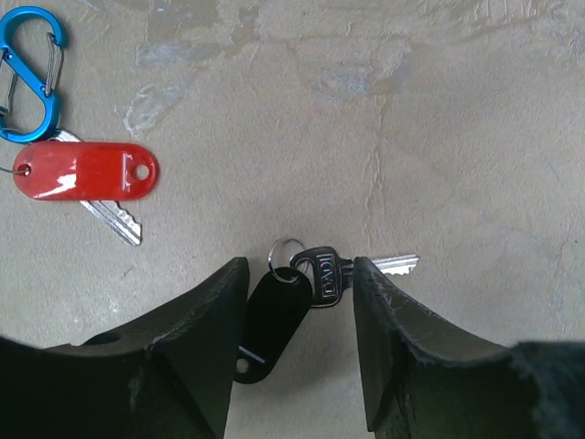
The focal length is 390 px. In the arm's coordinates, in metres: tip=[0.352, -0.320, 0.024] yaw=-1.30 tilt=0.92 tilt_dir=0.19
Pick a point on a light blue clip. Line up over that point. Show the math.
Light blue clip: at (14, 17)
Where the gripper would land: (299, 266)
Offset right in the picture ≈ -0.106 m
Offset up in the picture ≈ 0.093 m
Picture right, in the arm's axes = (cos(yaw), sin(yaw)) = (cos(-1.30), sin(-1.30)) = (0.267, -0.964)
Picture up, in the arm's axes = (-sin(yaw), cos(yaw)) = (0.964, 0.267)
Move = offset right · picture right + offset up · picture up = -0.106 · (0.267, -0.964) + 0.093 · (0.964, 0.267) = (0.061, 0.127) m
Goal = tip + move = (0.352, -0.320) + (0.061, 0.127) = (0.413, -0.193) m
Distance to move = √(0.061² + 0.127²) = 0.141 m
Lined up before moving (within 0.02 m)? 0.141 ≥ 0.02, so no
